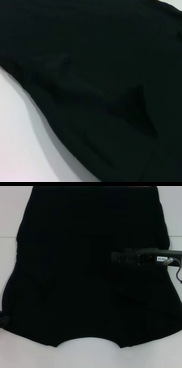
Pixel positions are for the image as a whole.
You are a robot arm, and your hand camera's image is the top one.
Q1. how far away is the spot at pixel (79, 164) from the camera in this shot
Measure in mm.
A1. Approximately 229 millimetres.

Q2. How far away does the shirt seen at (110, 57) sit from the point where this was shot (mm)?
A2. It's about 388 millimetres away.

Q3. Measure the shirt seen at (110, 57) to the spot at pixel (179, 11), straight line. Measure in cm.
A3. approx 31.6 centimetres

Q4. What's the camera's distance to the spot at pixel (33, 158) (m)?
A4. Around 0.225 metres.

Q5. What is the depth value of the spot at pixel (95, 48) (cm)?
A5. It's about 40.1 centimetres away.

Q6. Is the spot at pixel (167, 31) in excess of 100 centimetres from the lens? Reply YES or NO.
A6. NO

